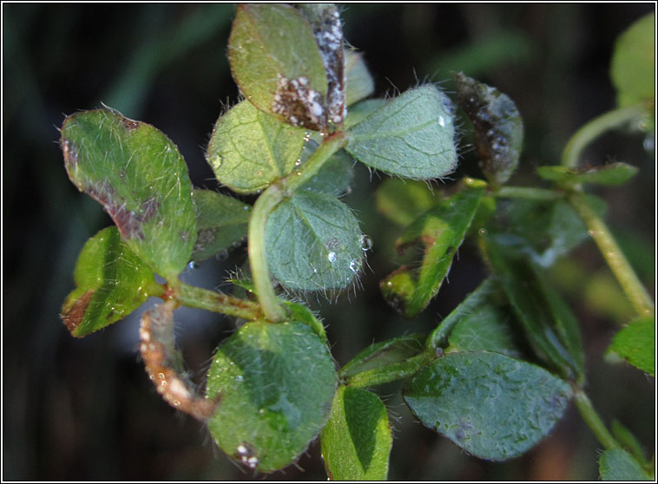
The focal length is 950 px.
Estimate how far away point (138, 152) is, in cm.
6.3
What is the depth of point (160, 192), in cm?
6.3
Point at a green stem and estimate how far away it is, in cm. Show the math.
Position in the image: (265, 212)
Edge pixels: (263, 311), (334, 133)
Span in pixels = sqrt((334 - 263)^2 + (311 - 133)^2) = 192 px
Physical span ≈ 1.3 cm
Depth = focal length * physical span / span in pixels = 950 * 1.3 / 192 = 6.4 cm
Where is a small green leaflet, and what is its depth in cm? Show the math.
Position in the image: (134, 184)
Edge pixels: (83, 111), (187, 260)
Span in pixels = sqrt((187 - 83)^2 + (260 - 111)^2) = 182 px
Physical span ≈ 1.2 cm
Depth = focal length * physical span / span in pixels = 950 * 1.2 / 182 = 6.3 cm
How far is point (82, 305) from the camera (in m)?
0.064
